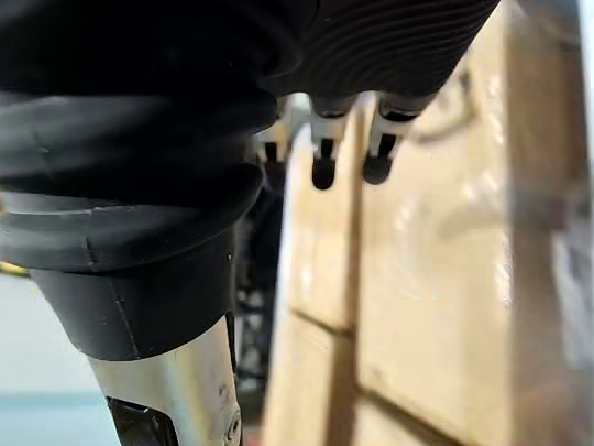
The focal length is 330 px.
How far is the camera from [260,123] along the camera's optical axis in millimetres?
70

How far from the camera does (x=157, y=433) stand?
0.296 ft

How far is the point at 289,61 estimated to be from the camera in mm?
69

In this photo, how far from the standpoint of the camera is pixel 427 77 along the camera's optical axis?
0.319ft

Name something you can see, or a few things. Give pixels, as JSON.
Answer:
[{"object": "cardboard", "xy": [435, 312]}]

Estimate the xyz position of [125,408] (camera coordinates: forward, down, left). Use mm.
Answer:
(84, 48, 45)

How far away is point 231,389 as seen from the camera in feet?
0.34

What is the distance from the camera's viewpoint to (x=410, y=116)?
0.441ft

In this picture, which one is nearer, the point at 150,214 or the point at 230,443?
the point at 150,214

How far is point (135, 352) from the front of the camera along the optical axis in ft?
0.24

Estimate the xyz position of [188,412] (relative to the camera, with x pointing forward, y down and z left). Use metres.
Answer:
(0.091, 0.053, 0.030)

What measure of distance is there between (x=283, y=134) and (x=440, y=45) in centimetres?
7.3

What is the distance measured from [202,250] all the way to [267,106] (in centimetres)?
3.4

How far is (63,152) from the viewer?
48mm

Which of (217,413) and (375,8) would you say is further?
(217,413)

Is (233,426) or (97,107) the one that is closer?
(97,107)

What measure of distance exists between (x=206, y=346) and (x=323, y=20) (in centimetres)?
8.1
